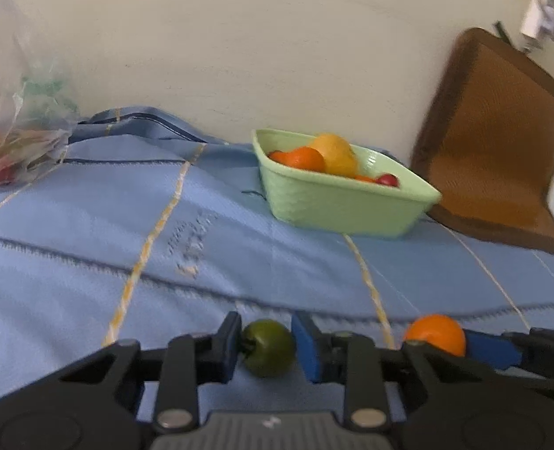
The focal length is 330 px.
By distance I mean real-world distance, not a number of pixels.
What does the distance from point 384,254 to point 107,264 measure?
0.21 metres

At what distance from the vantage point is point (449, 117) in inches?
15.65

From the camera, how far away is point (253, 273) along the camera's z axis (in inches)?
8.30

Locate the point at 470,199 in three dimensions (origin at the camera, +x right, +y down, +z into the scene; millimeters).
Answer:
(292, -42, 434)

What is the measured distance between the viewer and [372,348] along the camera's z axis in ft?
0.31

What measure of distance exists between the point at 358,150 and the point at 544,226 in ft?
1.26

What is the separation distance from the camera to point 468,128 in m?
0.41

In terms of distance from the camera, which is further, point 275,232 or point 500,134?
point 500,134

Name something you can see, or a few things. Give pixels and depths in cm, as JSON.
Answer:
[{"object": "light green basket", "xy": [334, 205], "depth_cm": 26.1}, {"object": "small green fruit", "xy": [269, 354], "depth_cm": 13.8}, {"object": "blue cloth", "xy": [87, 249], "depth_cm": 19.0}]

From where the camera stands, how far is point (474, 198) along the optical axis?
44.0 cm

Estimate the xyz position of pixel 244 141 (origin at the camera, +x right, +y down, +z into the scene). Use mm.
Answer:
(-41, -107, 413)

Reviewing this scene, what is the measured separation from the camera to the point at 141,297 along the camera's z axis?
0.556 feet

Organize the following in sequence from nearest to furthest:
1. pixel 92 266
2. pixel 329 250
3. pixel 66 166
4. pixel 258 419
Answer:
1. pixel 258 419
2. pixel 92 266
3. pixel 329 250
4. pixel 66 166

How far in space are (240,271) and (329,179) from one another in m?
0.10

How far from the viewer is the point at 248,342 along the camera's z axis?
141mm

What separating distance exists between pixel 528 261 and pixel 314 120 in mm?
336

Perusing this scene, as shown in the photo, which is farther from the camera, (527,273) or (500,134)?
(500,134)

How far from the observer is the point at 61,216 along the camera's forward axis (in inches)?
8.46
